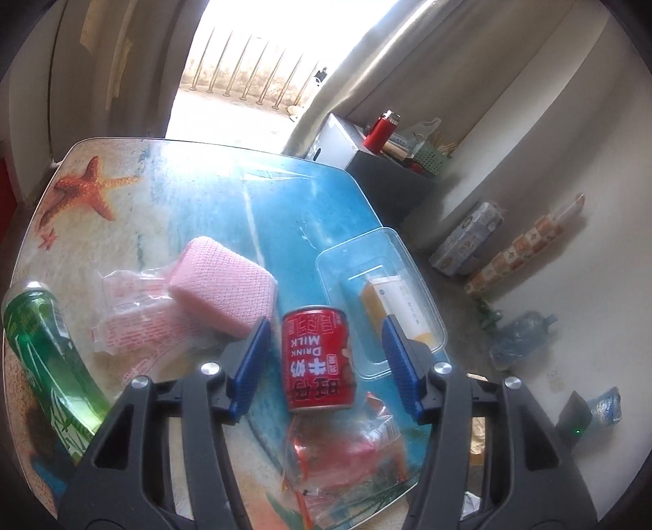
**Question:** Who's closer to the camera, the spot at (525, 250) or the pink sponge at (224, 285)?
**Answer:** The pink sponge at (224, 285)

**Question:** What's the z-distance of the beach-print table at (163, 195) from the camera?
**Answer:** 27.0 cm

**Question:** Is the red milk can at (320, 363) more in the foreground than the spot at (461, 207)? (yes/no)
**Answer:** Yes

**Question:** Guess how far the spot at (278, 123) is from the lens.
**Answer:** 164.7 cm

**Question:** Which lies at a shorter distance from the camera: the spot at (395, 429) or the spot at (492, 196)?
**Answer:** The spot at (395, 429)

